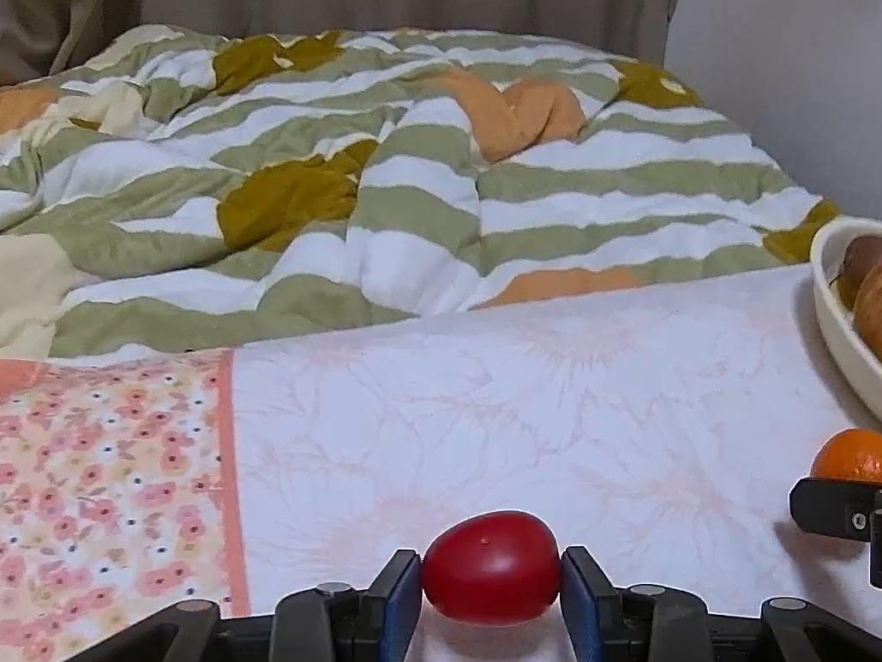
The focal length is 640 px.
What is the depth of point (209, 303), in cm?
51.8
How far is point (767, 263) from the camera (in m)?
0.55
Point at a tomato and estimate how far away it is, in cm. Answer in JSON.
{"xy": [490, 567], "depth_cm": 14.6}
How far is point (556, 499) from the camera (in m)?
0.22
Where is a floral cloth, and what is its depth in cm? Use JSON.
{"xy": [537, 406], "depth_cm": 24.3}
